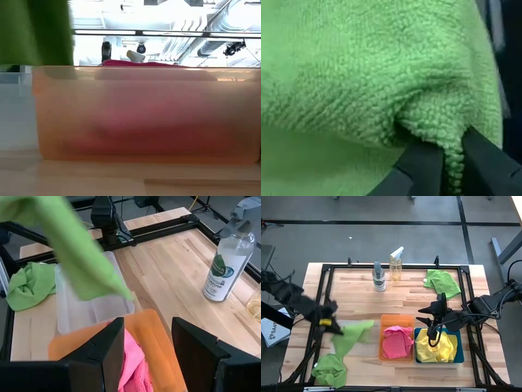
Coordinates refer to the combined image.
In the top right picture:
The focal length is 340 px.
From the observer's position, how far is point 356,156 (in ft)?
0.409

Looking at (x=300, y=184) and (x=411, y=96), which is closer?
(x=411, y=96)

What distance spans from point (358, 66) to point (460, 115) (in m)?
0.035

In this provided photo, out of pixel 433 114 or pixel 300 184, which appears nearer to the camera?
pixel 433 114

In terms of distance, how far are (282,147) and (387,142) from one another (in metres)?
0.062

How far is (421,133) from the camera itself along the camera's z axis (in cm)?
9.2

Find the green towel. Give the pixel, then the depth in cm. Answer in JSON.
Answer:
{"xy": [431, 125], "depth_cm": 9.2}

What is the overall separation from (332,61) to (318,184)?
5.2 cm

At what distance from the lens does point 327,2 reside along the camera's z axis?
13.1 centimetres

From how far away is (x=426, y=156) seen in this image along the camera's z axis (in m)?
0.080

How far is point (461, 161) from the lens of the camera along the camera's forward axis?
85 mm

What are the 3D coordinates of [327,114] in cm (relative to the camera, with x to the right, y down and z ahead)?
(-2.0, 0.5, 11.0)

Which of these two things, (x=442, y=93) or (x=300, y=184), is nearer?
(x=442, y=93)

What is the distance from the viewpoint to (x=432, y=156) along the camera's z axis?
80 millimetres

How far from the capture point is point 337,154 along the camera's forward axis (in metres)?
0.130

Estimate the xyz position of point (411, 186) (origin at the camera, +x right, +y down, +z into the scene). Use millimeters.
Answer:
(4, 17, 67)

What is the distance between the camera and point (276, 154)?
0.485ft

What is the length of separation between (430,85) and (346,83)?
0.026 m
